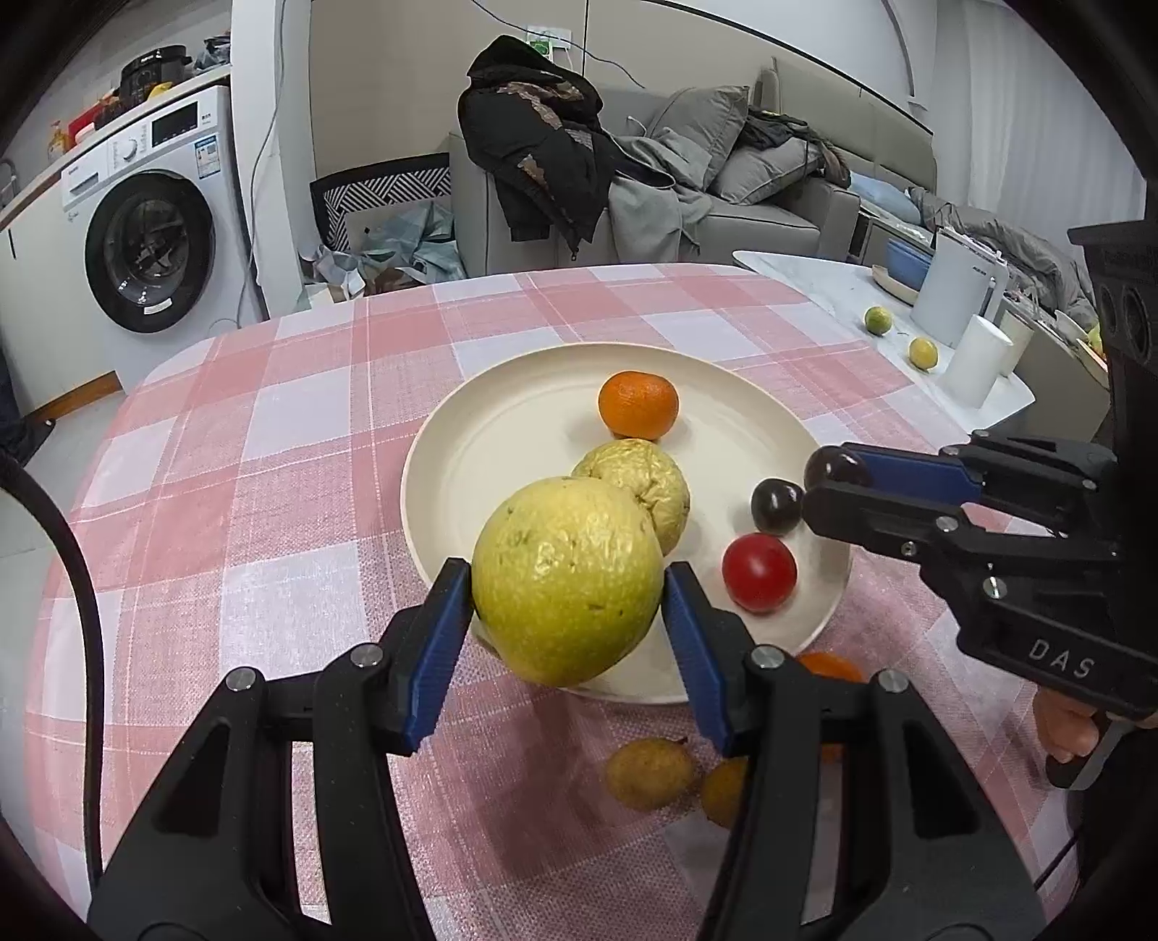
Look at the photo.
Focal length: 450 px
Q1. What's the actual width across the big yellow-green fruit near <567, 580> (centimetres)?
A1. 4.7 cm wide.

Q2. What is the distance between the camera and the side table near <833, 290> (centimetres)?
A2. 71.7 cm or so.

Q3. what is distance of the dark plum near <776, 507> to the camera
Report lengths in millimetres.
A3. The depth is 176 mm.

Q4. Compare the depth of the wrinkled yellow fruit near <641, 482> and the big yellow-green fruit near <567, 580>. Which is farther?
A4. I'd go with the wrinkled yellow fruit.

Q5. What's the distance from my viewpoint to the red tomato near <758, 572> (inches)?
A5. Close to 5.7 in.

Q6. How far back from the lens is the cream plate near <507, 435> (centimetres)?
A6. The camera is 22.0 cm from the cream plate near <507, 435>.

